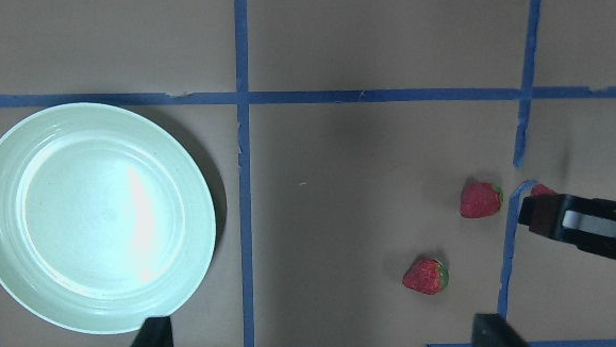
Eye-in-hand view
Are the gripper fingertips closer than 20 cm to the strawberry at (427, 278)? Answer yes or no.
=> no
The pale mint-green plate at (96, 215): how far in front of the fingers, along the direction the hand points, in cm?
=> 27.3 cm
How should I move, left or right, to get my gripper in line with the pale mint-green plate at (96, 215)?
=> left
